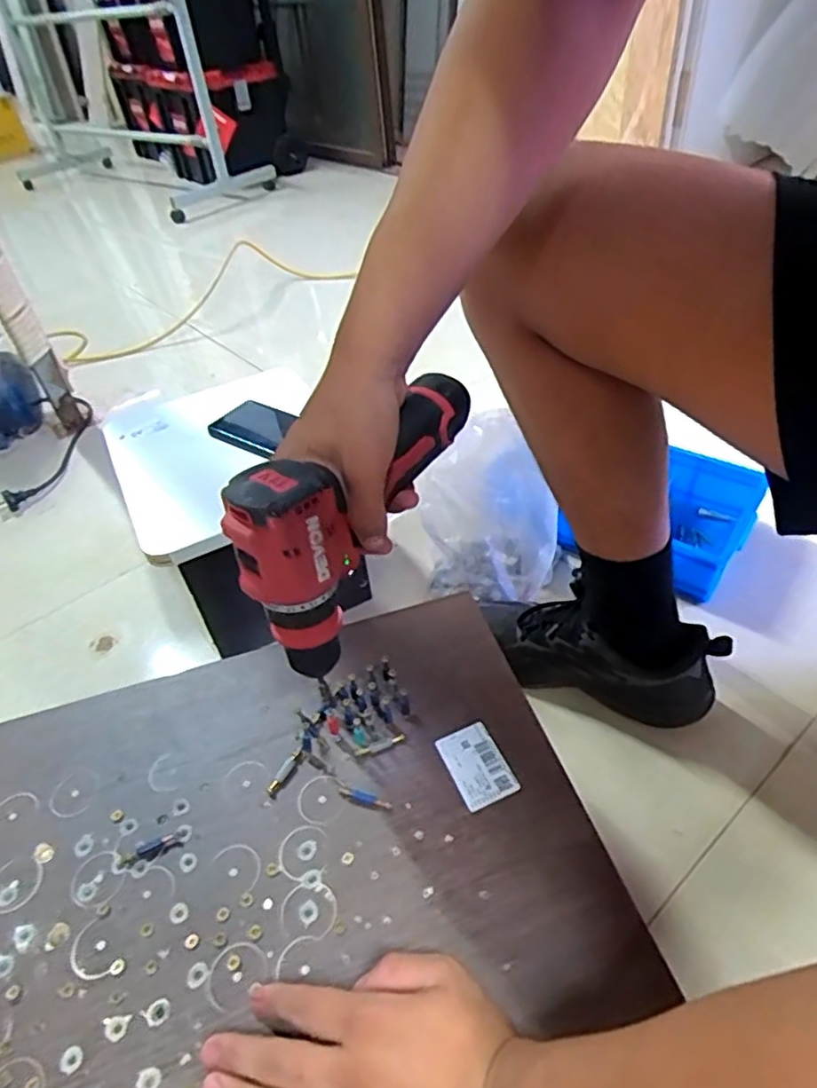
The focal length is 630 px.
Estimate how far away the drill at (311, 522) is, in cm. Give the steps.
Edges: (446, 375), (290, 666)
True size ≈ 22.5 cm
Size in the image = √((446 − 290)² + (666 − 375)²) = 330 px
Depth = focal length × true size / size in the image = 630 × 22.5 / 330 = 43.0 cm
